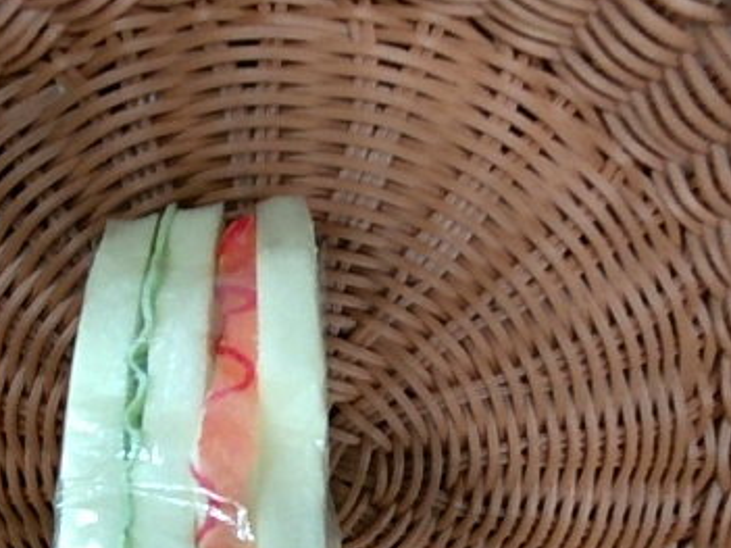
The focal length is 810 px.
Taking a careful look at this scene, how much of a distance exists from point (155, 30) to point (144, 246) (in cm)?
5.0

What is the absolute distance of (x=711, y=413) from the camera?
20.9 cm

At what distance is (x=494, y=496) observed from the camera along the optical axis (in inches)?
8.30

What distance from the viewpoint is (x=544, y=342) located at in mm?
200

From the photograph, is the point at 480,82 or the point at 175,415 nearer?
the point at 175,415

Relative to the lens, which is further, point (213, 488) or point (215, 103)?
point (215, 103)

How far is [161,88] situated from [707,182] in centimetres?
12.1

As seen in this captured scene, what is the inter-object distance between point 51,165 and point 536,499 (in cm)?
14.7

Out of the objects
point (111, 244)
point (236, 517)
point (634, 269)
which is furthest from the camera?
point (634, 269)

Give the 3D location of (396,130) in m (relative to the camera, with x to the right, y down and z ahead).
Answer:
(0.007, -0.032, 0.186)

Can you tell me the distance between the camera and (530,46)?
0.183 m

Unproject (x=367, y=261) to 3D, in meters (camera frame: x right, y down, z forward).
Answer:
(0.000, -0.003, 0.193)

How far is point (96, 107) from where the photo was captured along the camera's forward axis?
0.594ft

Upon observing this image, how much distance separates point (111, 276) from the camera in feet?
0.530

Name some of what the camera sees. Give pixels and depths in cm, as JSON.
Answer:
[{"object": "basket", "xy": [621, 336], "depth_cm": 20.1}]

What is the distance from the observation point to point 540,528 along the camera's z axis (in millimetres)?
213

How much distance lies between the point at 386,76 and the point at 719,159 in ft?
0.237

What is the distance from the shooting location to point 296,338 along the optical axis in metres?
0.154
